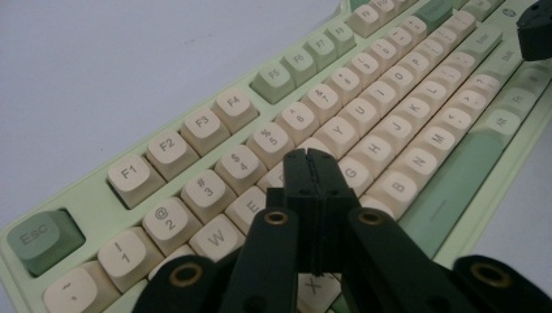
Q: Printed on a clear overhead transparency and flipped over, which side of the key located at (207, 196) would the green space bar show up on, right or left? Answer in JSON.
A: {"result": "left"}
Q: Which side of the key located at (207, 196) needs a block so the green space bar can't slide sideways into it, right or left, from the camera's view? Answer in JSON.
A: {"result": "right"}
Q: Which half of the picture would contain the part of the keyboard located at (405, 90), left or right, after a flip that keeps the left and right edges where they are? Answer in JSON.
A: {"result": "right"}
